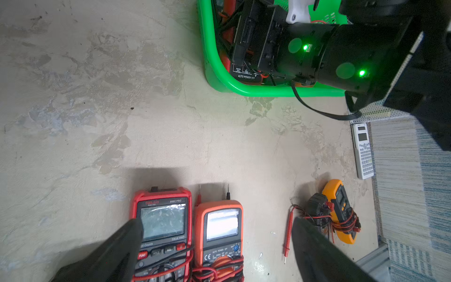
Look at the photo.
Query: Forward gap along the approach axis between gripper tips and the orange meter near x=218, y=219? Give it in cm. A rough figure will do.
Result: Around 10 centimetres.
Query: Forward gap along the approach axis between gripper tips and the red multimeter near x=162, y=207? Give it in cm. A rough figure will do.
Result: Around 8 centimetres.
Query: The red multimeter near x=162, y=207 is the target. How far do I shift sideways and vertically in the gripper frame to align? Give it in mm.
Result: 74 millimetres to the left and 83 millimetres down.
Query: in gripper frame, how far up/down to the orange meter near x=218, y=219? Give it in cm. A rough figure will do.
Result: 13 centimetres down.
